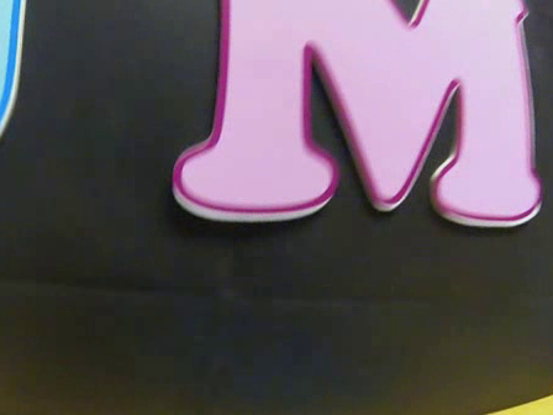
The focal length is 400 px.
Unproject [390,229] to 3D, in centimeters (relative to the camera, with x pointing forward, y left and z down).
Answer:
(32.4, -9.7, 1.8)

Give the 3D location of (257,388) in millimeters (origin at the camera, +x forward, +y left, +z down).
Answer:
(339, 10, 192)

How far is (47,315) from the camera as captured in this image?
277mm

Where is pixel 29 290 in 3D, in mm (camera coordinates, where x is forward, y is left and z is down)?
(267, 199, 75)

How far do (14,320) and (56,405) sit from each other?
0.13m

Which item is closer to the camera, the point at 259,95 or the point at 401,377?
the point at 259,95

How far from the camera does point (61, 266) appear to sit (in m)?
0.27

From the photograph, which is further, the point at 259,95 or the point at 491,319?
the point at 491,319

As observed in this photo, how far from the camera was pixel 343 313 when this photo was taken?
33.6 centimetres

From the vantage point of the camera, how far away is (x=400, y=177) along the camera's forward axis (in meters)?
0.31

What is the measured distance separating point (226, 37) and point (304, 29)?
62mm

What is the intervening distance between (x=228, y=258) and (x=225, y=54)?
0.17 meters

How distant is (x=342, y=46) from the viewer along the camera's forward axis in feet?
0.94

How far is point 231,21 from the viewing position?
0.876 ft

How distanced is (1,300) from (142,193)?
165mm

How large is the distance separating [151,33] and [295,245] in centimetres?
21.2

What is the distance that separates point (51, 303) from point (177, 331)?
110 mm

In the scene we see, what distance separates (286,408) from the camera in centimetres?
35.8

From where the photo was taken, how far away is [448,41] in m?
0.30

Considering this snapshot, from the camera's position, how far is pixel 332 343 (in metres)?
0.34
